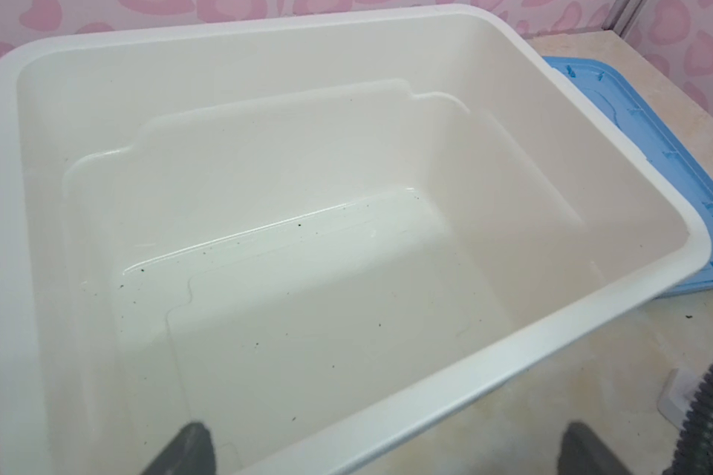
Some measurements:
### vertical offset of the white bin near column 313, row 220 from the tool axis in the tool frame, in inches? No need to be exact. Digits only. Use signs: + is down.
6

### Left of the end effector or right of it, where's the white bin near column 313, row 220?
left

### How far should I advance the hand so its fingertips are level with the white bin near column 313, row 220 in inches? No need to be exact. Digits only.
12

